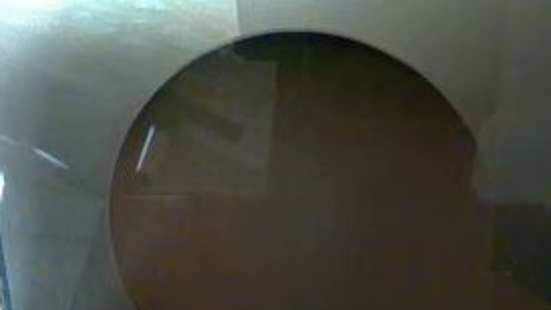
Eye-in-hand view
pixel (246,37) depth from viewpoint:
0.076 metres.
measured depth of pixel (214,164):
0.080 metres.
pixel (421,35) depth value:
0.075 metres.
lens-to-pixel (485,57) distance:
0.075 metres.
